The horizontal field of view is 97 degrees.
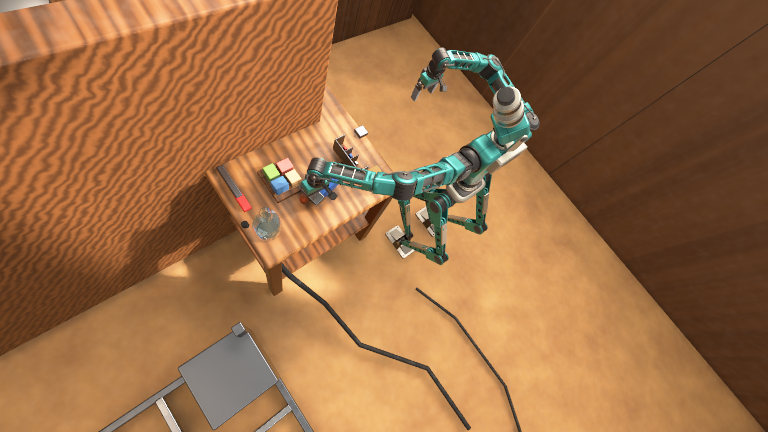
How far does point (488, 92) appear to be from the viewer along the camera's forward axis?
2.98m

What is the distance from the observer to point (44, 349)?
1646mm

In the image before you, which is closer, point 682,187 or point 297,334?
point 297,334

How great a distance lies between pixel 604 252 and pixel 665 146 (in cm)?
95.5

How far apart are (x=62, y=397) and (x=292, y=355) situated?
1.04m

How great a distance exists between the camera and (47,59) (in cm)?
70.2

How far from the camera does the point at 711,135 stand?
1942 mm

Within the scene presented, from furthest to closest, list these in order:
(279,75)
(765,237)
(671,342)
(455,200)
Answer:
1. (671,342)
2. (765,237)
3. (455,200)
4. (279,75)

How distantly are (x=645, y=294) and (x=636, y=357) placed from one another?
1.716ft

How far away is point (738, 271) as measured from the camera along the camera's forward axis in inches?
85.37

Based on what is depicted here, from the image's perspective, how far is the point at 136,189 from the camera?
1203mm

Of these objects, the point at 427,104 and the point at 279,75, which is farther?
the point at 427,104

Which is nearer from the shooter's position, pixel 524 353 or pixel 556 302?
pixel 524 353

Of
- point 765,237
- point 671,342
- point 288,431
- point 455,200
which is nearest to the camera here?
point 455,200

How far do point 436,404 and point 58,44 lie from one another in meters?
2.19

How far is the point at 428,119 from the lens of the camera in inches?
109.80

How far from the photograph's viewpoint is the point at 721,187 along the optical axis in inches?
79.69

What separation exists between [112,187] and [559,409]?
263.7 cm

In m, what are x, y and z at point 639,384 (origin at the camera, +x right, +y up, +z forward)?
(1.793, -1.182, 2.411)

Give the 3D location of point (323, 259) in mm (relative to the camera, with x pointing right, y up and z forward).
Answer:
(-379, -272, 2152)

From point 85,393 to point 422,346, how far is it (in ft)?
5.65

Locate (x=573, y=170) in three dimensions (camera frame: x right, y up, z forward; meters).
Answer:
(1.495, 0.359, 2.712)

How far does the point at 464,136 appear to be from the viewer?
2.82 meters
